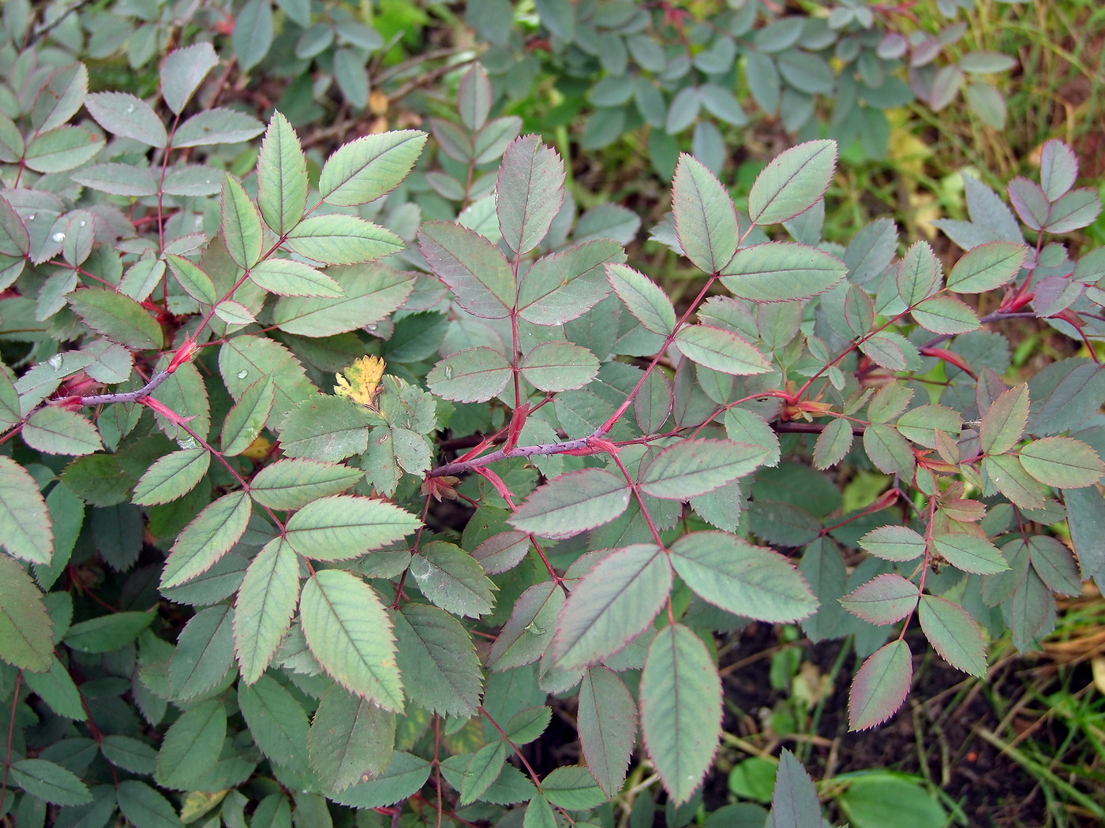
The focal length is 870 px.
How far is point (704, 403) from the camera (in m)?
0.24
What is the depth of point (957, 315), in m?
0.23
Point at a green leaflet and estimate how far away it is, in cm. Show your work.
Position in the image: (676, 717)
Edges: (676, 624), (683, 800)
Size in pixels = √((683 − 676)² + (800 − 624)²) = 176 px
Physical size ≈ 3.6 cm
Depth = focal length × physical size ÷ size in pixels = 870 × 3.6 ÷ 176 = 17.8 cm
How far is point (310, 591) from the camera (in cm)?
19.9
